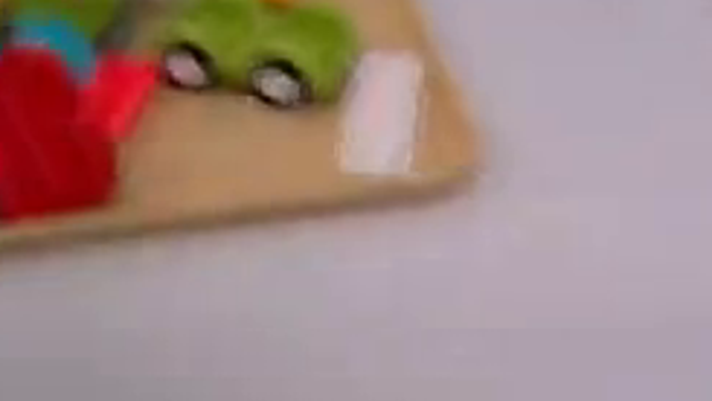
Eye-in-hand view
How long would the green toy car @ column 289, row 53 be if I held it up to a ruler (inches)? Leave out the unit.
=> 4
